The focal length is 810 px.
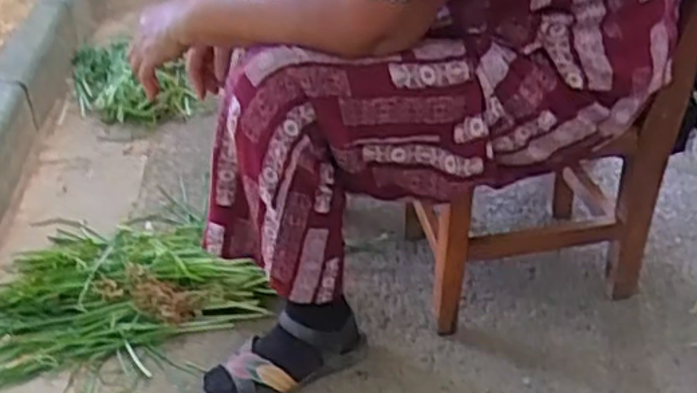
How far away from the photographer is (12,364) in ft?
3.82

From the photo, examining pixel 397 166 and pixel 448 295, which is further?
pixel 448 295

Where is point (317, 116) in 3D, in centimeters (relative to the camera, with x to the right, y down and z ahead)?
(-3.5, -8.9, 89.8)

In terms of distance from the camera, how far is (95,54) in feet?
7.07

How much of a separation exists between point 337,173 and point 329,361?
296 millimetres

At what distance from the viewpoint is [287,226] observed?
94.8 centimetres

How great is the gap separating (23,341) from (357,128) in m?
0.65

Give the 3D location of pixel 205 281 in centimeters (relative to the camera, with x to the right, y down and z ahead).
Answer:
(-22.1, 13.0, 123.7)

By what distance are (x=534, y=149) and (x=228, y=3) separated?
0.39 meters

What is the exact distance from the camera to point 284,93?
2.886 ft

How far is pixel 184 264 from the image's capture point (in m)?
1.24

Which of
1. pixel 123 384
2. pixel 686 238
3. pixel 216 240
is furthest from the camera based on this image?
pixel 686 238

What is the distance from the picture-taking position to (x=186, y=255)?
1.26m

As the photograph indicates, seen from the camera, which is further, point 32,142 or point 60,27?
point 60,27

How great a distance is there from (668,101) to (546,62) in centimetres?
21.5

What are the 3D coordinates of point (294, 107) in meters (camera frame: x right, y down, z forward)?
(-0.060, -0.097, 0.886)

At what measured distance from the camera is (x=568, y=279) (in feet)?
4.21

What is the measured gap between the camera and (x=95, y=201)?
154.2 centimetres

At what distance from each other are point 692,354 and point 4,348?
3.257ft

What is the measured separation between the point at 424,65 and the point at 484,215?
0.61 metres

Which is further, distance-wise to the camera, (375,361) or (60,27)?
(60,27)

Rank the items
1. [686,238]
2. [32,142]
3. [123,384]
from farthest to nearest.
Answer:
[32,142] → [686,238] → [123,384]

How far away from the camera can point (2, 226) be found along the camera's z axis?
1.48m
